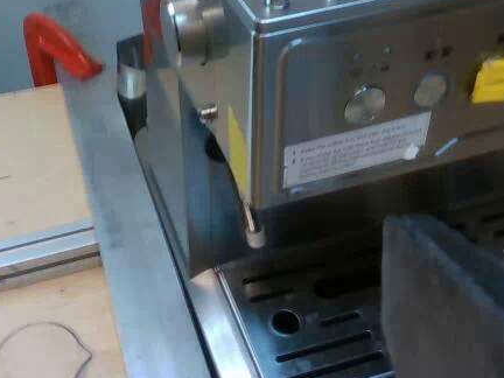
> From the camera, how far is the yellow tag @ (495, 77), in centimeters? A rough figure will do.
29 cm
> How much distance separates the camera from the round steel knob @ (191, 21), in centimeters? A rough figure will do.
31 cm
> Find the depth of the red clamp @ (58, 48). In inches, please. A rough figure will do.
28 in
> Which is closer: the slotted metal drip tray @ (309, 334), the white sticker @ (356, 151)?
the white sticker
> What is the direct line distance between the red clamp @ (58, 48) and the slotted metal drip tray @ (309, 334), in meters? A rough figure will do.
0.39 m
